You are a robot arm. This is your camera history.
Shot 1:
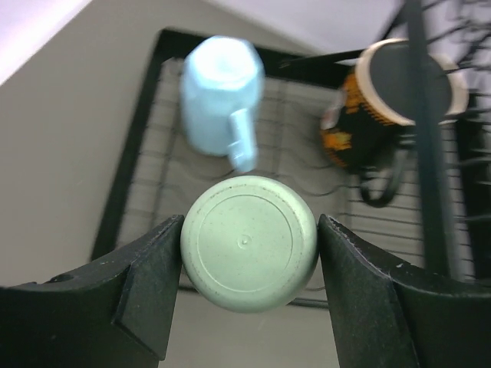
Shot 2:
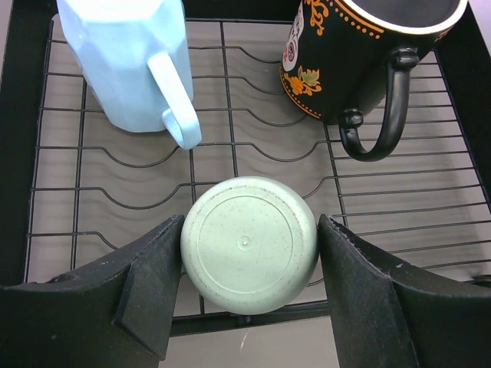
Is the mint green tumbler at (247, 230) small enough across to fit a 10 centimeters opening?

Yes.

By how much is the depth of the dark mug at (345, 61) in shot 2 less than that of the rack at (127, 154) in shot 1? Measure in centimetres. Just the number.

10.6

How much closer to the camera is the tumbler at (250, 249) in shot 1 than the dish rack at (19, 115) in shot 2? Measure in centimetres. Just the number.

10.7

